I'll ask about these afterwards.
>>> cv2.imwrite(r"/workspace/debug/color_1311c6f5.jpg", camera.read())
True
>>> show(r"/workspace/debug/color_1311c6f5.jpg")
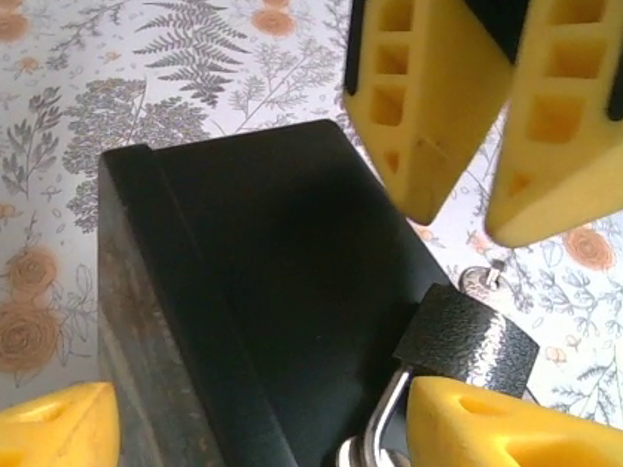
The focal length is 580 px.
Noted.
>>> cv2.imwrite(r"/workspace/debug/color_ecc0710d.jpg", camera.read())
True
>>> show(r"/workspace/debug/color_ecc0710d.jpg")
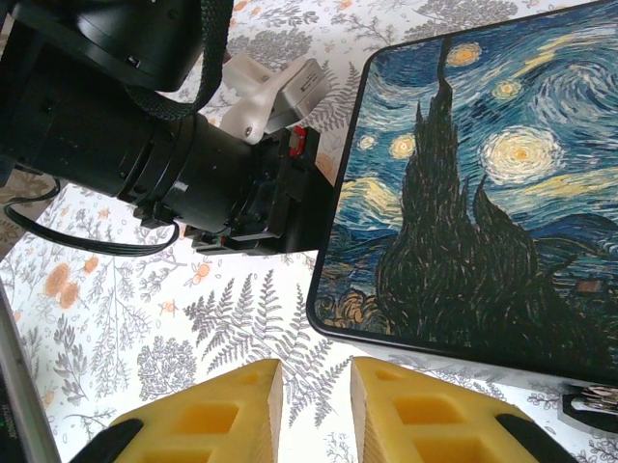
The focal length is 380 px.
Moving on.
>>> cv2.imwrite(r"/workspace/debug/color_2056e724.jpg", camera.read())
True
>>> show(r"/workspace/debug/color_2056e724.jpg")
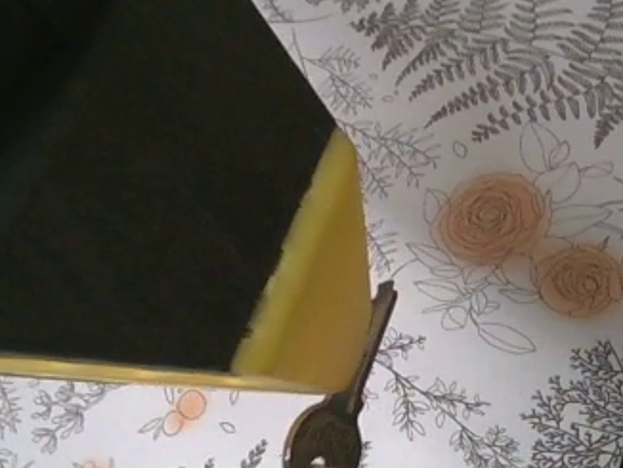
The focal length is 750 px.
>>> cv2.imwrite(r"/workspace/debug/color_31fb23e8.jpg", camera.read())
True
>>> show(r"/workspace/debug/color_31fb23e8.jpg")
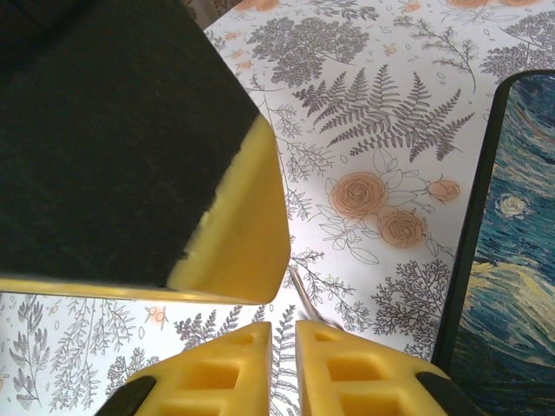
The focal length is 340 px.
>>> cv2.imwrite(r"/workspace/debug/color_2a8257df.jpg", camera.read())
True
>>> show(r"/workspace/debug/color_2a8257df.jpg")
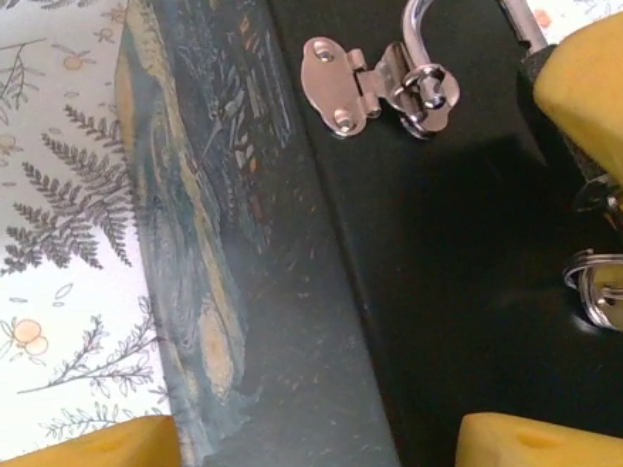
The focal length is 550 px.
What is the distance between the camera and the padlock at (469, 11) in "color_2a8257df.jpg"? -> 13.0cm
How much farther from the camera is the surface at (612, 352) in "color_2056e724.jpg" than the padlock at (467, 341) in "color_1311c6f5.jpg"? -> 7.6cm
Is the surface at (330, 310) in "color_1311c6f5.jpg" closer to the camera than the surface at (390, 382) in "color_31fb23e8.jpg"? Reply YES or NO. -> NO
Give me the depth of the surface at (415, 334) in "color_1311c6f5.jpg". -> 15.5cm
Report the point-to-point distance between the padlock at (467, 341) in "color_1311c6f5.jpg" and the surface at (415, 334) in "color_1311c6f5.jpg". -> 1.3cm
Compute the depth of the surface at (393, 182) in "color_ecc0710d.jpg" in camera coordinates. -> 18.5cm
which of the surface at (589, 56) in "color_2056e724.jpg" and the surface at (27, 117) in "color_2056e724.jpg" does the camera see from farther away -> the surface at (589, 56) in "color_2056e724.jpg"
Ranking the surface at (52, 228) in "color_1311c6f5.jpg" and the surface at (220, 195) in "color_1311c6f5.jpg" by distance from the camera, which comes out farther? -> the surface at (52, 228) in "color_1311c6f5.jpg"
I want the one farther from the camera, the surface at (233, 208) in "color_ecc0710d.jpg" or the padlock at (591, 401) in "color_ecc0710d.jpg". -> the surface at (233, 208) in "color_ecc0710d.jpg"
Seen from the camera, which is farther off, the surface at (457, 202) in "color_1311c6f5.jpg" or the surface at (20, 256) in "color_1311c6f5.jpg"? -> the surface at (457, 202) in "color_1311c6f5.jpg"
